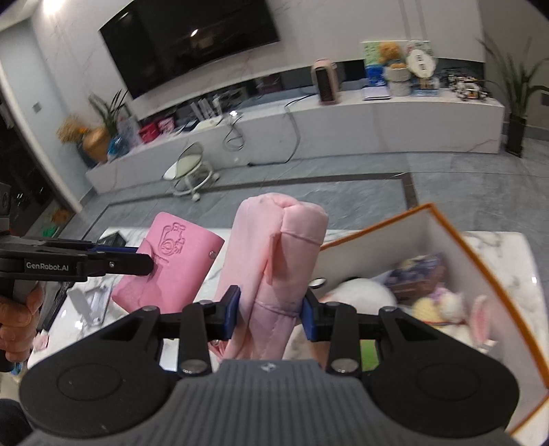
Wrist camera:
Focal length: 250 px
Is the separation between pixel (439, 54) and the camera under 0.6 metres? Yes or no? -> No.
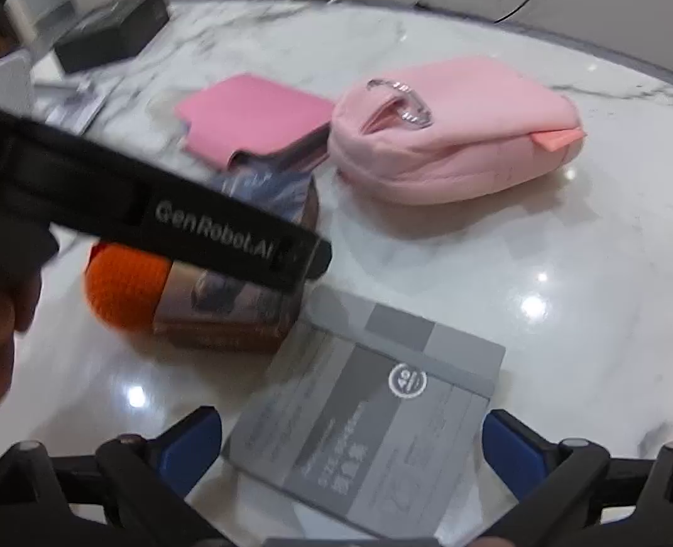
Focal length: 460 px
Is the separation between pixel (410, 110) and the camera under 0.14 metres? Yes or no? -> No.
